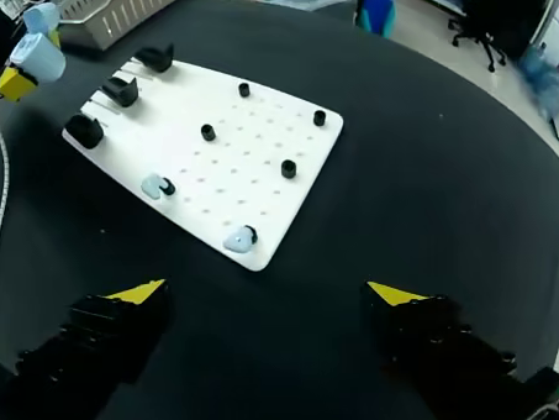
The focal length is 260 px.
What's the straight distance from pixel (290, 327) over to pixel (107, 130)? Use inches. Number only. -> 10.4
If I'm looking through this camera, how far away is pixel (198, 361)? Use inches. Number only. -> 6.4
what depth is pixel (104, 127) at
Use inches. Number only. -> 9.1
Compute the norm of the vector from pixel (268, 126) to pixel (299, 210). Use inches. Number only. -> 3.2
Which has the larger depth value, pixel (290, 327) or pixel (107, 130)? -> pixel (107, 130)
please estimate depth for pixel (268, 126)
Use inches. Number only. -> 8.8
Along the viewing direction, how far away is pixel (299, 210)? Use inches. Number only. -> 8.0
How far away does pixel (304, 268) sit from the point where this was shot? Use inches. Number only. -> 7.4
